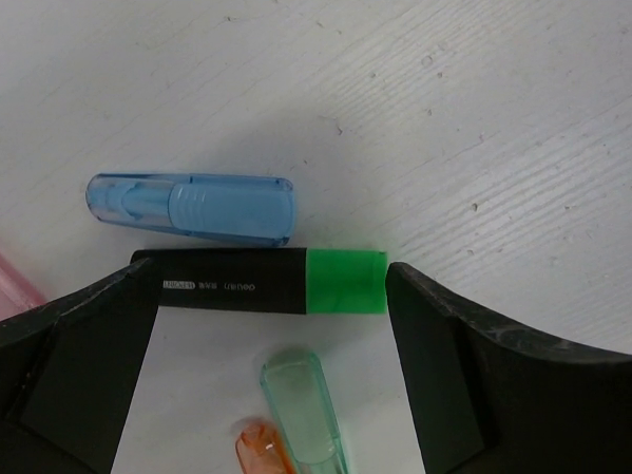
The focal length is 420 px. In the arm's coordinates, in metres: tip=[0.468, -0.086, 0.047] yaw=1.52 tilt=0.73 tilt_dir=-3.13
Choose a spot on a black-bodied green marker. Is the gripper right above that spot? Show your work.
Black-bodied green marker: at (272, 282)
Spot straight below the gripper: (274, 263)
Offset right in the picture ~ -0.002 m
Offset up in the picture ~ -0.008 m
Picture right, in the arm's axes = (cos(yaw), sin(yaw)) = (cos(1.52), sin(1.52)) = (0.051, 0.999)
Picture up, in the arm's axes = (-sin(yaw), cos(yaw)) = (-0.999, 0.051)
Move = offset right * picture right + offset up * picture up = -0.002 * (0.051, 0.999) + (-0.008) * (-0.999, 0.051) = (0.008, -0.002) m
New position = tip + move = (0.468, -0.086) + (0.008, -0.002) = (0.476, -0.088) m
Length of the move = sqrt(0.008**2 + (-0.002)**2) = 0.008 m
Lined up (within 0.02 m)? 0.008 < 0.02, so yes
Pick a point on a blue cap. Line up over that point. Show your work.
Blue cap: at (190, 208)
Spot straight below the gripper: (274, 263)
Offset right in the picture ~ -0.033 m
Offset up in the picture ~ 0.020 m
Picture right, in the arm's axes = (cos(yaw), sin(yaw)) = (cos(1.52), sin(1.52)) = (0.051, 0.999)
Picture up, in the arm's axes = (-sin(yaw), cos(yaw)) = (-0.999, 0.051)
Move = offset right * picture right + offset up * picture up = -0.033 * (0.051, 0.999) + 0.020 * (-0.999, 0.051) = (-0.022, -0.032) m
New position = tip + move = (0.468, -0.086) + (-0.022, -0.032) = (0.446, -0.118) m
Length of the move = sqrt((-0.022)**2 + (-0.032)**2) = 0.039 m
Lined up to begin with (within 0.02 m)? 0.039 >= 0.02, so no
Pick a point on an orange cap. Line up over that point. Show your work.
Orange cap: at (263, 448)
Spot straight below the gripper: (274, 263)
Offset right in the picture ~ -0.007 m
Offset up in the picture ~ -0.089 m
Picture right, in the arm's axes = (cos(yaw), sin(yaw)) = (cos(1.52), sin(1.52)) = (0.051, 0.999)
Picture up, in the arm's axes = (-sin(yaw), cos(yaw)) = (-0.999, 0.051)
Move = offset right * picture right + offset up * picture up = -0.007 * (0.051, 0.999) + (-0.089) * (-0.999, 0.051) = (0.089, -0.012) m
New position = tip + move = (0.468, -0.086) + (0.089, -0.012) = (0.557, -0.098) m
Length of the move = sqrt(0.089**2 + (-0.012)**2) = 0.090 m
Lined up to begin with (within 0.02 m)? 0.090 >= 0.02, so no
